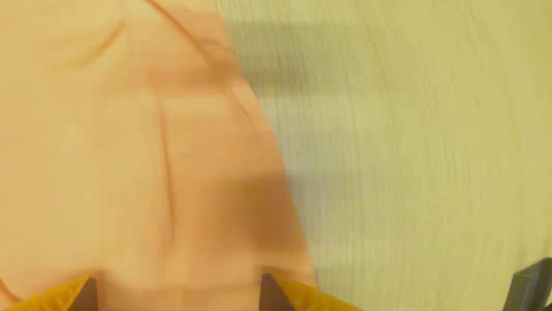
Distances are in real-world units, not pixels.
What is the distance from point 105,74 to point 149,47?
0.094ft

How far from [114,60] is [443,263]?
9.00 inches

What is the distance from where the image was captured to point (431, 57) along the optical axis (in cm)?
19.0

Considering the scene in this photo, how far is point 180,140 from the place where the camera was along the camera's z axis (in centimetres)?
15.1

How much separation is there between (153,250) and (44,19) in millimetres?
165

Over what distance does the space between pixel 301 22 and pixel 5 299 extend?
24.6cm

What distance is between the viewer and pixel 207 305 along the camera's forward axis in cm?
14.2

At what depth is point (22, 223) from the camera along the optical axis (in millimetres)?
127

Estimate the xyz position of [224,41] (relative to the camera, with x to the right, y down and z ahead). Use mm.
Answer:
(-25, -68, 163)

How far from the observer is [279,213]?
15.7cm

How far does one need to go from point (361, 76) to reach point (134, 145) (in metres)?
0.129

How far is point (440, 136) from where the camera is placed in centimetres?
18.1

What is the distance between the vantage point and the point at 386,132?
17.6 centimetres

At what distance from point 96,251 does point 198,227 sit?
0.168ft

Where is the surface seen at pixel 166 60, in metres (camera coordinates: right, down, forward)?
(-0.054, -0.056, 0.156)

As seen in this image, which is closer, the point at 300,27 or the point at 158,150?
the point at 158,150

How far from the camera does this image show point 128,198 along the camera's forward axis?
140 mm

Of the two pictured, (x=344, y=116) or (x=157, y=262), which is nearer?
(x=157, y=262)

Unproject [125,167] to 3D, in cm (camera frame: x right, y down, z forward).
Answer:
(-7.0, 0.7, 14.2)

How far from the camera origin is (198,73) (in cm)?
15.8

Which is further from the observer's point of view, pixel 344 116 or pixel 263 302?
pixel 344 116
